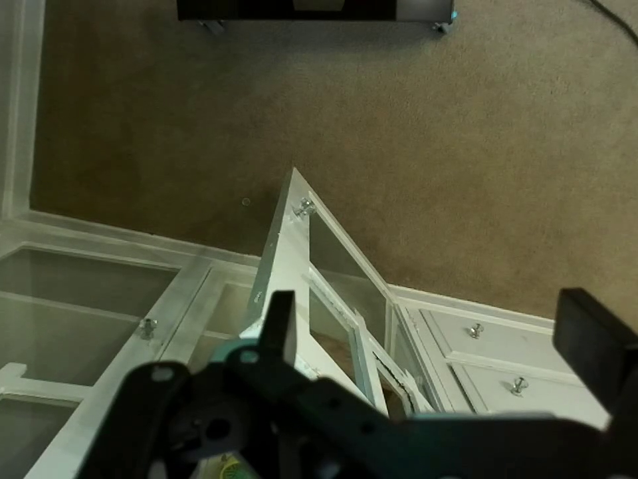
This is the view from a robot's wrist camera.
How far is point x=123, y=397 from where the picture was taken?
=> ~0.10 meters
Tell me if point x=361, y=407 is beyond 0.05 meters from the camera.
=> Yes
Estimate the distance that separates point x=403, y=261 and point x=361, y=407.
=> ~1.23 meters
